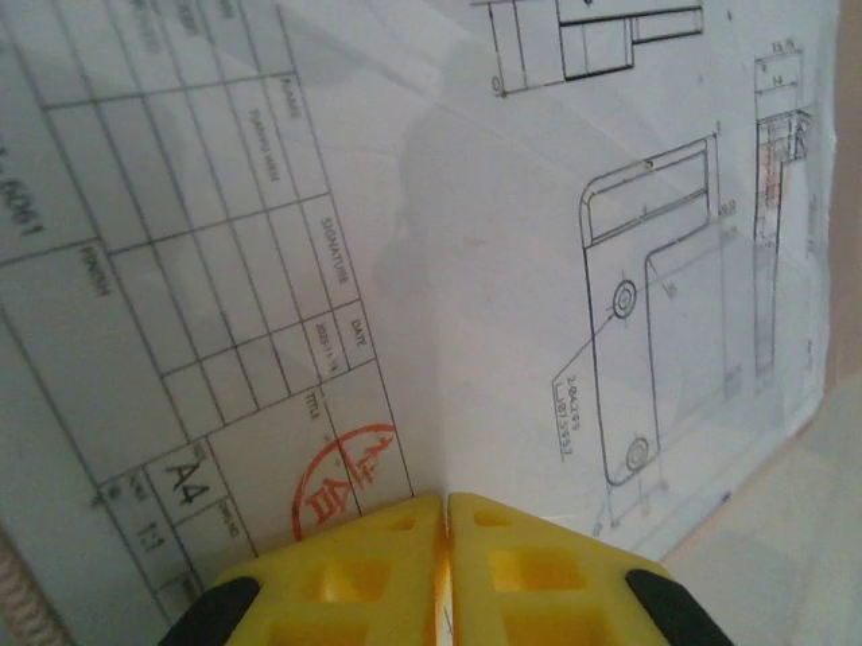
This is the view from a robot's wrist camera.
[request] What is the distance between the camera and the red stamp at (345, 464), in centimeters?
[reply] 8.3 centimeters
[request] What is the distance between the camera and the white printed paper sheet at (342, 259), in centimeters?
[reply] 7.6 centimeters
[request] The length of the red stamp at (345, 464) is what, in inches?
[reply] 0.8 inches
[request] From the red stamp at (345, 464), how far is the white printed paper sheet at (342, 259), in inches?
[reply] 1.3 inches
